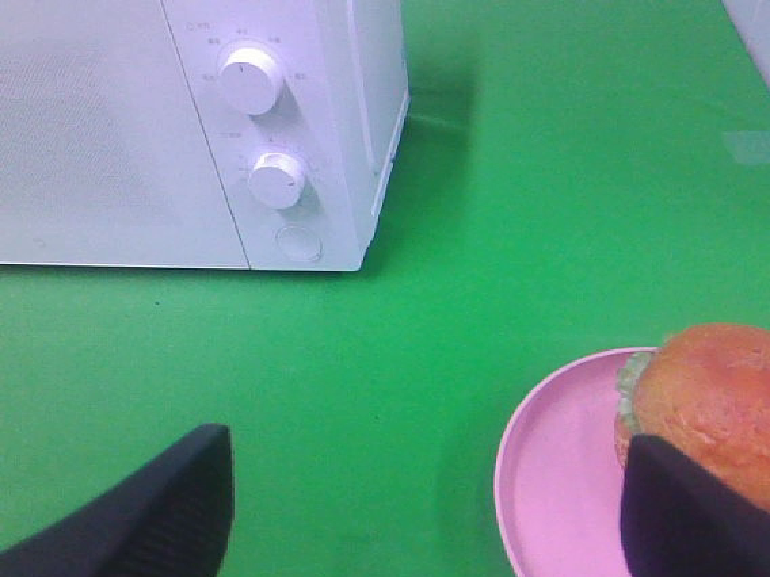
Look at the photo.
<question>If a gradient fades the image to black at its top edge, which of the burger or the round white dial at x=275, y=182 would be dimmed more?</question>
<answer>The round white dial.</answer>
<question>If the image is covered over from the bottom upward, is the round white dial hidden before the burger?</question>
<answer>No.</answer>
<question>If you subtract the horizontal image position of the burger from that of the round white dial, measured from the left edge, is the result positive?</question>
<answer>No.</answer>
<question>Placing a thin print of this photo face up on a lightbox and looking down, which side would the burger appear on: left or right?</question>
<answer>Right.</answer>
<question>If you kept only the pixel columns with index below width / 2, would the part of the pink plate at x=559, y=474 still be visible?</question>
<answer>No.</answer>
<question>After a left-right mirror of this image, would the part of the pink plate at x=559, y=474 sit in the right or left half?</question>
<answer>Left.</answer>
